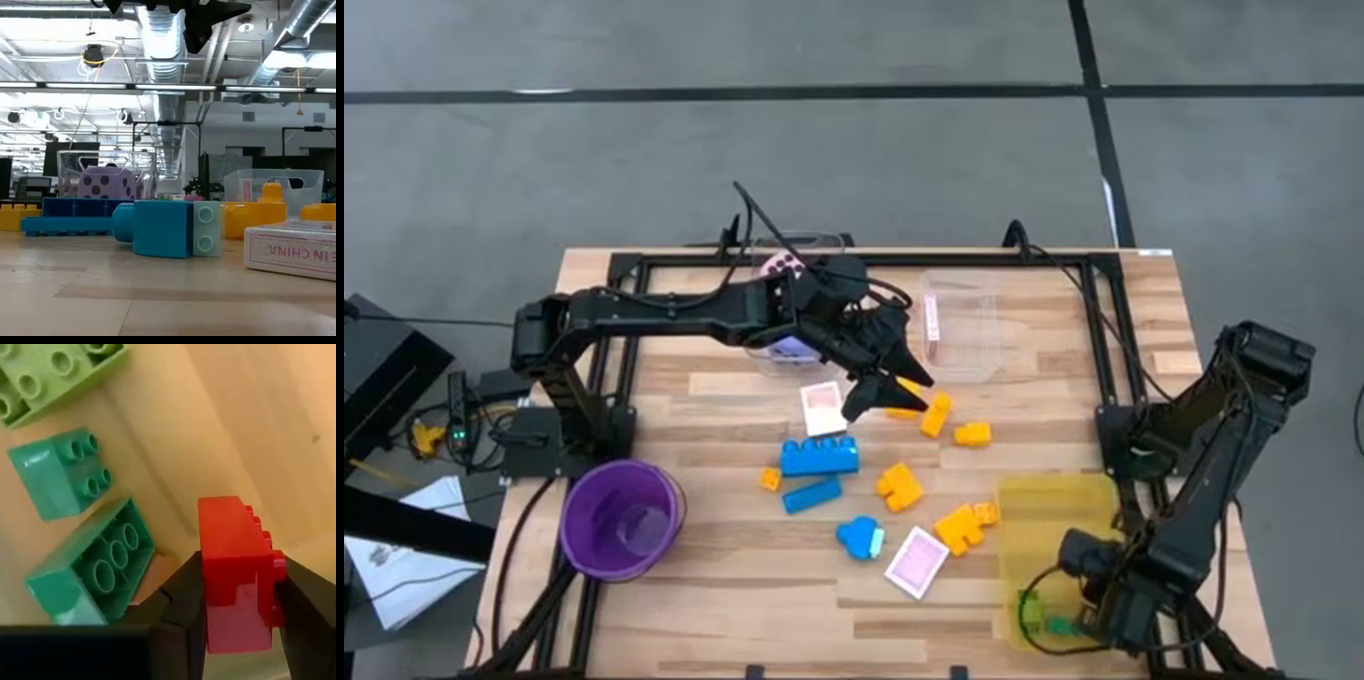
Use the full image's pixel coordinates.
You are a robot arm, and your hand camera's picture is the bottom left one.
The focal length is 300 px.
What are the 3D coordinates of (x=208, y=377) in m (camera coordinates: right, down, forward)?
(0.018, -0.059, 0.131)

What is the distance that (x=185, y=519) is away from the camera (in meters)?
0.160

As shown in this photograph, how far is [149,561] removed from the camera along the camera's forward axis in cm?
15.4

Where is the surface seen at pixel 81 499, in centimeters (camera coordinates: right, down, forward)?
(-3.5, -0.5, 13.1)

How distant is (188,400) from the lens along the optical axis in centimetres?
13.7

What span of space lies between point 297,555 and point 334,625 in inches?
4.22

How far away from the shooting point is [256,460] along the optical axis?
141mm

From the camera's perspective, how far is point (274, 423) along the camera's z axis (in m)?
0.133

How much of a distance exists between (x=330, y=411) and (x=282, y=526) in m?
0.060

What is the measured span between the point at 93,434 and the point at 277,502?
0.096 metres

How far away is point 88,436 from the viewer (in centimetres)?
13.9

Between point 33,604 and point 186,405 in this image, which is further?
point 33,604

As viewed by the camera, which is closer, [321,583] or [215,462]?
[321,583]

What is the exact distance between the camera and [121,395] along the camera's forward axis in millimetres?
142

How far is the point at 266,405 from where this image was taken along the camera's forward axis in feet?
0.428

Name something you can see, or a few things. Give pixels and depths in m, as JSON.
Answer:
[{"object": "red block", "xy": [234, 573], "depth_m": 0.080}]

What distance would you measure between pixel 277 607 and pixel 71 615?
6.9cm

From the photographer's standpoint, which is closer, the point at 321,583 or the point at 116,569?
the point at 321,583
